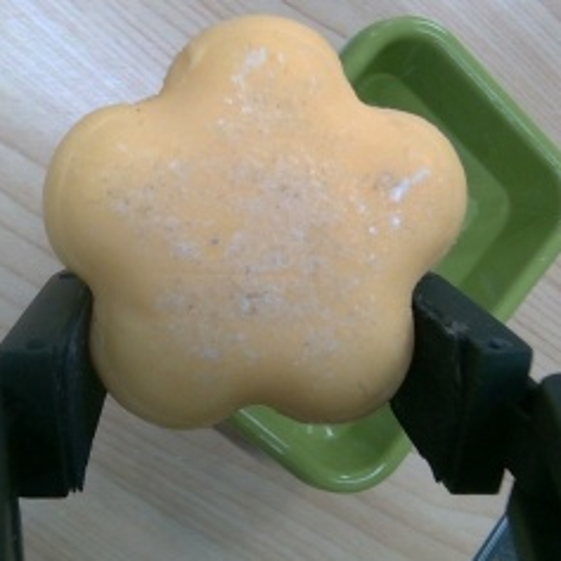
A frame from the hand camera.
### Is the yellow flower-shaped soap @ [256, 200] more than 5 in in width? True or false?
False.

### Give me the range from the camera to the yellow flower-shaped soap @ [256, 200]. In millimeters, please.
69

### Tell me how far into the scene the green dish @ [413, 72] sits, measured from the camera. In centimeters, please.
16.5

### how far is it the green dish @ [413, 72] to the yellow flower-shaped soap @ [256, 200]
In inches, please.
4.9

